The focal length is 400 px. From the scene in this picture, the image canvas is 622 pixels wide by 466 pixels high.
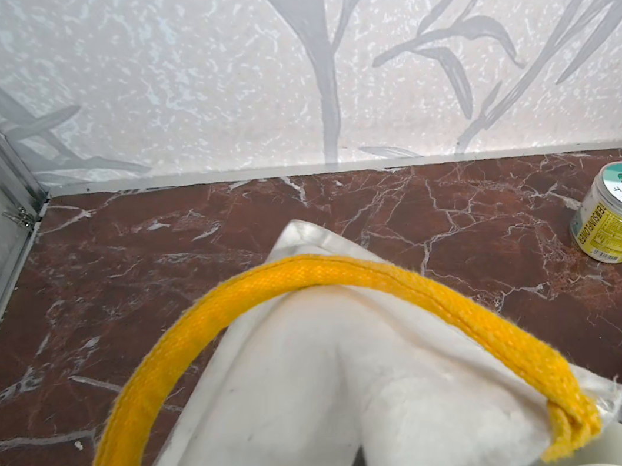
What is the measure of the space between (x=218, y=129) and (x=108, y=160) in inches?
5.69

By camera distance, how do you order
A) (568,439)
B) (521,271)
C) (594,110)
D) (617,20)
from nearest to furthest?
(568,439) → (521,271) → (617,20) → (594,110)

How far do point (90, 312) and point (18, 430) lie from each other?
0.11 m

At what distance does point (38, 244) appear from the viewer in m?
0.51

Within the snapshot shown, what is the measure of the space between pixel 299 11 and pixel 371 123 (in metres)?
0.17

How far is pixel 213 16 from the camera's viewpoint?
0.45 meters

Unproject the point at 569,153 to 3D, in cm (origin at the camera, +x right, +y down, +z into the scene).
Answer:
(40.8, -11.9, 56.0)

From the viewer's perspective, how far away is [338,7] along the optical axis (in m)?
0.45

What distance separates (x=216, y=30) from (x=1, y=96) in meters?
0.24

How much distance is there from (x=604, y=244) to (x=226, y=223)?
0.46 metres

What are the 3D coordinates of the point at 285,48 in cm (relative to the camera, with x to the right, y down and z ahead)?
(-2.5, -20.1, 47.9)

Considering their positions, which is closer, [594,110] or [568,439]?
[568,439]

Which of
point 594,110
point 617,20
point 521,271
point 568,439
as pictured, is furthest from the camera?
point 594,110

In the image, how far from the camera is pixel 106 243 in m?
0.51

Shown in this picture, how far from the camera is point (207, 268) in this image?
18.63 inches

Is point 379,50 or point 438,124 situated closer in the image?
point 379,50

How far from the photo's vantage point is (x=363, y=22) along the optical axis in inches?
18.10

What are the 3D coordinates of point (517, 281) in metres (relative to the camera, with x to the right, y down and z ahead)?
(0.242, 0.053, 0.427)

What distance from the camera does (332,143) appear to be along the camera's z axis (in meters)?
0.58

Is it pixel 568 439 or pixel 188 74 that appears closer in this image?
pixel 568 439

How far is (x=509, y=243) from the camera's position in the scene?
0.46 meters

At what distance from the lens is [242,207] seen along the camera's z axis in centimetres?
52.8

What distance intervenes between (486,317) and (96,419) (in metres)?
0.39
